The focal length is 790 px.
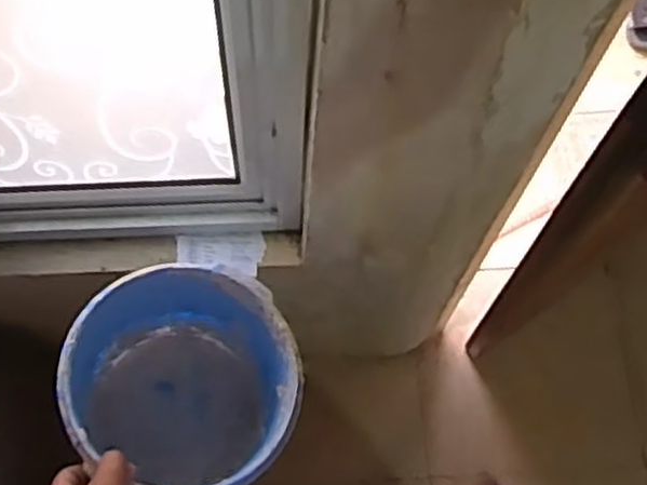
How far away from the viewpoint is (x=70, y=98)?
2.802ft

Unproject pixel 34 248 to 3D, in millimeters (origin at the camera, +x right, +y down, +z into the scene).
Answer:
(-425, 9, 1120)

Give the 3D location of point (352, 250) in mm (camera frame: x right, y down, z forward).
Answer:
(36, 11, 1055)

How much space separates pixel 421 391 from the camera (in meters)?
1.586

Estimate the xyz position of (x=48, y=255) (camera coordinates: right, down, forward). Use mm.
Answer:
(-399, 19, 1105)

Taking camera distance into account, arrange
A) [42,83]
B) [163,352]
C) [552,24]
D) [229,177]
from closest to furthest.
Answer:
[552,24], [42,83], [163,352], [229,177]

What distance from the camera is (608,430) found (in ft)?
5.391

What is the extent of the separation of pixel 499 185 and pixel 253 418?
0.397 m

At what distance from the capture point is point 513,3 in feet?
1.982

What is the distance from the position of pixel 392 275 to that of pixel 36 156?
50.8 cm

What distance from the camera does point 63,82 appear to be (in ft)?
2.719

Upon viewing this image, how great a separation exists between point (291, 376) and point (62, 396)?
0.208 m

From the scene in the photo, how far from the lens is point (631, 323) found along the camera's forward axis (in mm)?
1624

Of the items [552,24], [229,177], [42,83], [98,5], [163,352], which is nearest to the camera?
[552,24]

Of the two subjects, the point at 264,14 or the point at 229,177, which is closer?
the point at 264,14

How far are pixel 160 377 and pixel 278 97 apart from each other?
13.60 inches

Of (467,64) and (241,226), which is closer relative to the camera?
(467,64)

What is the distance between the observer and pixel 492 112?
2.464 feet

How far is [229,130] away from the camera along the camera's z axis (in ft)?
3.056

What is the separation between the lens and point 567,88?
78.1 centimetres

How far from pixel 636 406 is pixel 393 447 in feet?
1.605

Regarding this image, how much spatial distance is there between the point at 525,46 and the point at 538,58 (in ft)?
0.098

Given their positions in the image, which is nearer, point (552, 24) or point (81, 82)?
point (552, 24)
